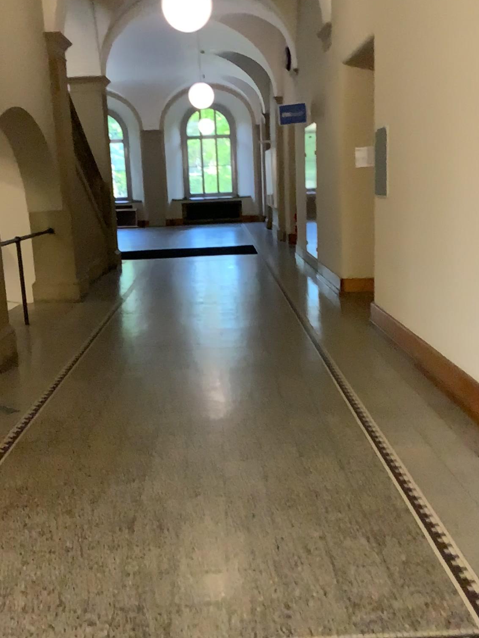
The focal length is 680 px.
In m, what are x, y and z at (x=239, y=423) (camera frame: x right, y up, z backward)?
(0.00, -0.63, -4.10)

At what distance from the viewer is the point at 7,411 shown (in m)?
4.39

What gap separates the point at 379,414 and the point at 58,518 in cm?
203

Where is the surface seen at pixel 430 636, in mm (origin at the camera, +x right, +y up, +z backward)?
(602, -1002, -2185)

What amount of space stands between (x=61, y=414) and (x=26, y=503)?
1195 mm

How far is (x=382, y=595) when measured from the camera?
2400 millimetres

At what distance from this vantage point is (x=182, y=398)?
15.0 feet

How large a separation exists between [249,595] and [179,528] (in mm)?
571

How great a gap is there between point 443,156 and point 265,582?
9.83ft

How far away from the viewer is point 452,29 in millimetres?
4066

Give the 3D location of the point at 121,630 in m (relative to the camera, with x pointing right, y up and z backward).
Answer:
(-0.39, -1.02, -2.25)

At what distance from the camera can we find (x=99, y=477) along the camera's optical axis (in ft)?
11.2

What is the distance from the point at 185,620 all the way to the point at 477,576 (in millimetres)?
1062

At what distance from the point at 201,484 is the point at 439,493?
1.11 meters

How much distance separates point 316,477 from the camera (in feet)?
11.0

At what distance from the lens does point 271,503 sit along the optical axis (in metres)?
3.10

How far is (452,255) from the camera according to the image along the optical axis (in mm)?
4263

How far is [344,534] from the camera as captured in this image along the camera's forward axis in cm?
281
